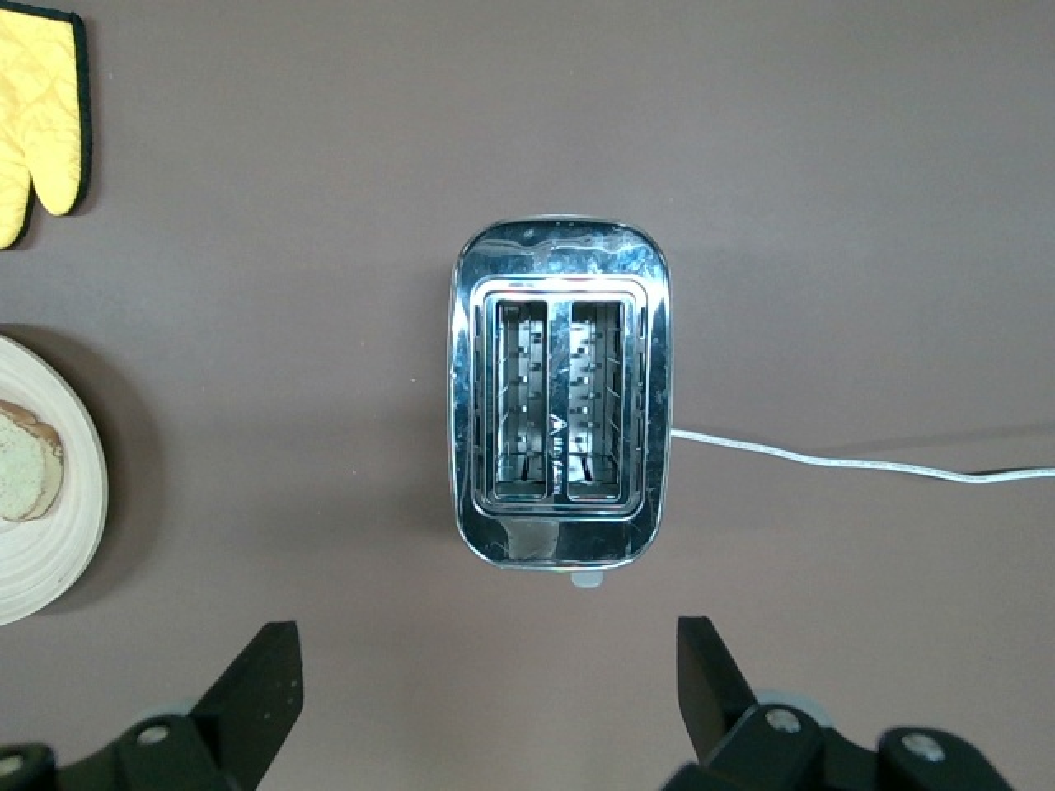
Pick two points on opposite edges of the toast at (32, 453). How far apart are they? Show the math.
Real size ≈ 10.5 cm
Endpoints: (32, 414), (32, 519)
Size in pixels = 519 − 414 = 105 px
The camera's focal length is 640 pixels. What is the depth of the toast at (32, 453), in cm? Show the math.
Distance = focal length × real size ÷ size in pixels = 640 × 10.5 ÷ 105 = 64.0 cm
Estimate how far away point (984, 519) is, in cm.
62.9
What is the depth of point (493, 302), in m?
0.436
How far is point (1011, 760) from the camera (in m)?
0.657
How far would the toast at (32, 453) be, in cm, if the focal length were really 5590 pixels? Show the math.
Distance = focal length × real size ÷ size in pixels = 5590 × 10.5 ÷ 105 = 559.0 cm
